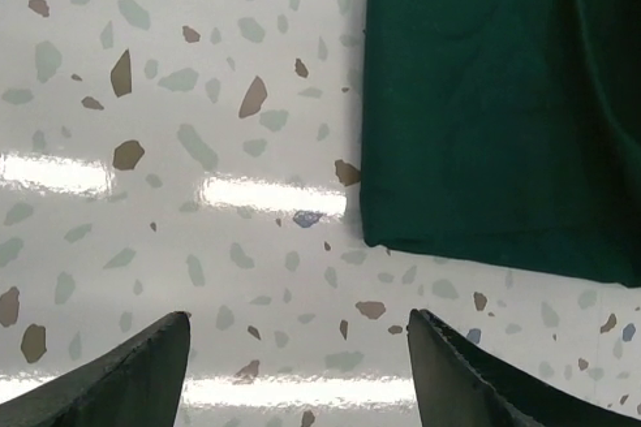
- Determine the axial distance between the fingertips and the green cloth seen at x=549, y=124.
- 0.205 metres
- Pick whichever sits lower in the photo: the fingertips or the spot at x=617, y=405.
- the spot at x=617, y=405
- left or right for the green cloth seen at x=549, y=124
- right
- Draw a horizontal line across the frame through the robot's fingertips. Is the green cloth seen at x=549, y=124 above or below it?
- above
